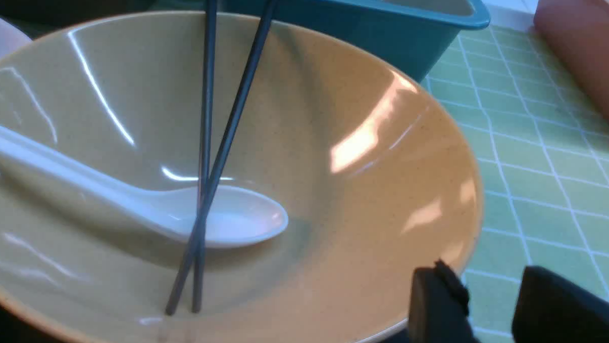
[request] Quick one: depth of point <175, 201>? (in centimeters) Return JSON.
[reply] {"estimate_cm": 26.0}
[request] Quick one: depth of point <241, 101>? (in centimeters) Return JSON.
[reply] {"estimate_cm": 26.0}
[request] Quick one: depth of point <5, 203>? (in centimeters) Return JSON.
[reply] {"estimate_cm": 19.5}
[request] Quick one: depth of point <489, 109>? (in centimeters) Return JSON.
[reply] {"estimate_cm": 42.1}
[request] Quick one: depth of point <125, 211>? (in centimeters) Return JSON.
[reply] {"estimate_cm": 23.4}
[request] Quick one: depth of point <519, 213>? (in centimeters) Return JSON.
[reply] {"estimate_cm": 32.1}
